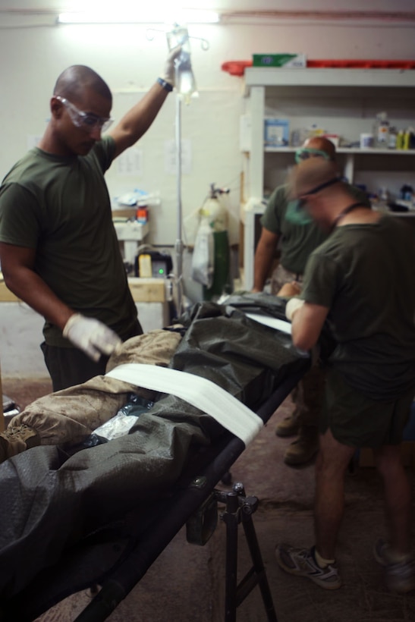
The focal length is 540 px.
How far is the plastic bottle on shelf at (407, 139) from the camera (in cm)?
343.8
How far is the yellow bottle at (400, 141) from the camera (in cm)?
346.3
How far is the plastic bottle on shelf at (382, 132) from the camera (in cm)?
348.2
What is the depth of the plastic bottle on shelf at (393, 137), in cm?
345.7
